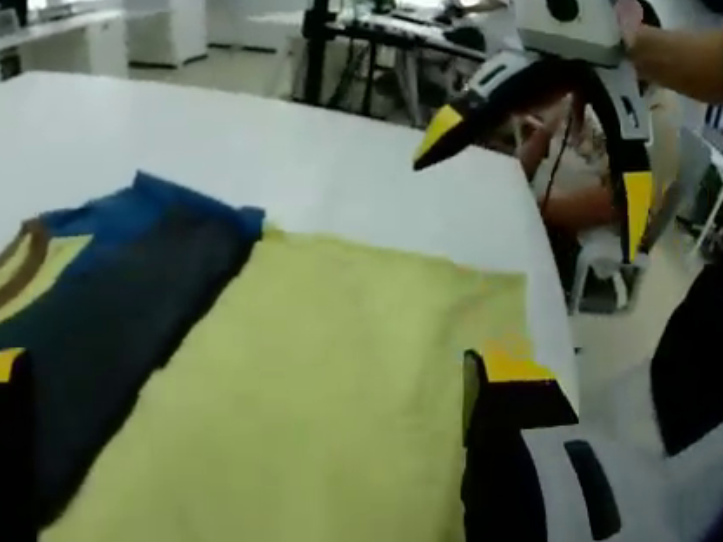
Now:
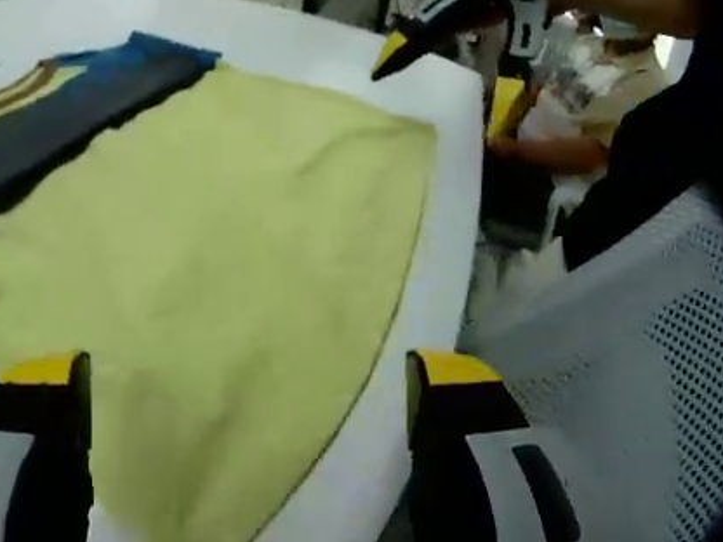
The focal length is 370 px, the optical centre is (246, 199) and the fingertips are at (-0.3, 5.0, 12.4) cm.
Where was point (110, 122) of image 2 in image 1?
[156, 361]
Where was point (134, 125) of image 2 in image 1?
[185, 357]
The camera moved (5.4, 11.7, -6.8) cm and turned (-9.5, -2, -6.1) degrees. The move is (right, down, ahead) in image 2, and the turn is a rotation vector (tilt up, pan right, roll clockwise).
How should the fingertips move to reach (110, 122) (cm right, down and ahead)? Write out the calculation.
Same point in image 1: (156, 361)
Lens distortion: too large to triangulate
Depth ~ 28.3 cm
Right of the camera ~ -11.1 cm
Down from the camera ~ -6.3 cm
Offset = (right, down, depth) - fingertips = (-11.1, -6.3, 28.3) - (-0.3, 5.0, 12.4) = (-10.8, -11.3, 15.9) cm
Between the fingers? no
